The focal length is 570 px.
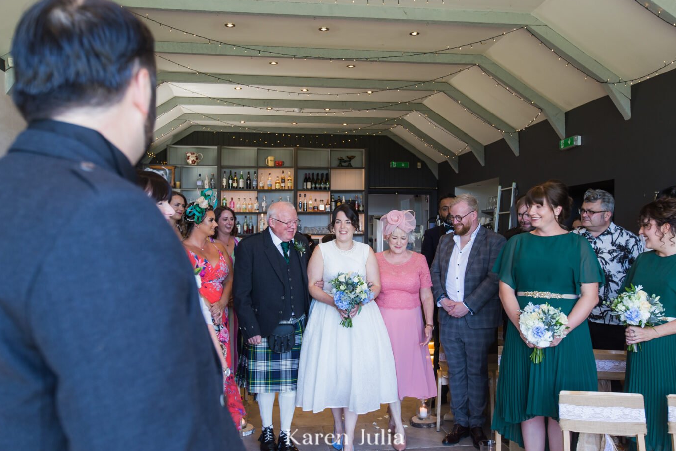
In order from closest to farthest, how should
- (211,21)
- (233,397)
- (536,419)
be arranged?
(536,419), (233,397), (211,21)

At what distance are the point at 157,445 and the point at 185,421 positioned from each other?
4 cm

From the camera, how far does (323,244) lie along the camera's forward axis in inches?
167

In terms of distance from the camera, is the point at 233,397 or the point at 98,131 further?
the point at 233,397

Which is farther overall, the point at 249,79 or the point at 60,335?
the point at 249,79

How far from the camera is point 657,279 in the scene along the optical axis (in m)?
3.14

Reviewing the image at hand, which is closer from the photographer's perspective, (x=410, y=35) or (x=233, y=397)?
(x=233, y=397)

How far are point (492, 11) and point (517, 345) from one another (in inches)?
169

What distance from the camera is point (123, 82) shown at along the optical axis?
776mm

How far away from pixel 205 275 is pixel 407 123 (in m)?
8.81

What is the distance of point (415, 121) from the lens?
11822 mm

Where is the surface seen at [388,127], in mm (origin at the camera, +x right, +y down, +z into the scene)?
(1108, -2177, 12664)

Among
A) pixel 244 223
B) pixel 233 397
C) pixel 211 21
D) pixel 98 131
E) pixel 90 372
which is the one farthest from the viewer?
pixel 244 223

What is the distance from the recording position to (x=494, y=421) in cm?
342

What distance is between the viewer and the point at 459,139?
1118 cm

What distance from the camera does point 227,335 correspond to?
168 inches

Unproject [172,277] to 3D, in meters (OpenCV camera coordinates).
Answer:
(-0.20, 0.06, 0.69)

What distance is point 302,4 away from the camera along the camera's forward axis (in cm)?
599

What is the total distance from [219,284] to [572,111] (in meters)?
5.78

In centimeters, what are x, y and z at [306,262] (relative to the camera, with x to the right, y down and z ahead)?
(-24, 27, 427)

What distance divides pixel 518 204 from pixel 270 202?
24.6ft

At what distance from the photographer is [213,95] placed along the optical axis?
9.97 metres

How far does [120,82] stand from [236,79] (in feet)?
27.5
